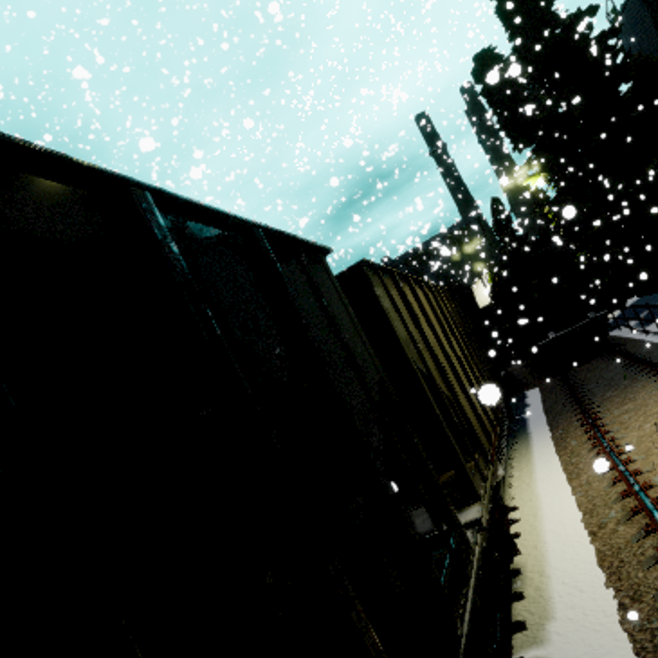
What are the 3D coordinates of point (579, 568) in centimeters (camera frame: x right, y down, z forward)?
(308, 293, 659)

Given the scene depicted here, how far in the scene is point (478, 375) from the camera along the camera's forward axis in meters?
11.6

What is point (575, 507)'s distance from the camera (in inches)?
339

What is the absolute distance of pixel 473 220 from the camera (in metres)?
69.4

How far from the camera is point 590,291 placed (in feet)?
76.2

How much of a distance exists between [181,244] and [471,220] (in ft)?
228

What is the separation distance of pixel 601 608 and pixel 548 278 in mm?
19799

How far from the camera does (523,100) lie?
31244 millimetres

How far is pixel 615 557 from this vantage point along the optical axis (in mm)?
6417

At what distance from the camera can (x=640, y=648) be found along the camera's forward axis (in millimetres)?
4697

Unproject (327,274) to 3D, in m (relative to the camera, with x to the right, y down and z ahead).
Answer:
(0.01, -0.43, 4.92)

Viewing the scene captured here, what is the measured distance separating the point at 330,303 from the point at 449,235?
68.8 metres

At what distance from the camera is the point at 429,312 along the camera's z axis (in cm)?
952

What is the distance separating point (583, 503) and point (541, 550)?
5.16 feet

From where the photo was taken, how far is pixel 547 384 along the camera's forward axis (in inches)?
867

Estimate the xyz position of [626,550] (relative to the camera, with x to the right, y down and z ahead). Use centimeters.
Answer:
(355, 264, 641)
